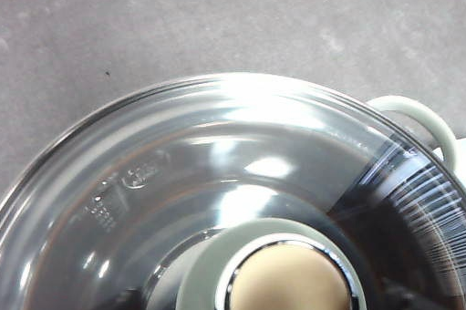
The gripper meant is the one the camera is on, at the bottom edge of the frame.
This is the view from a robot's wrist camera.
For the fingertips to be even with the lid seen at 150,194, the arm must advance 97 mm.
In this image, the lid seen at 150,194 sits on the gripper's left.
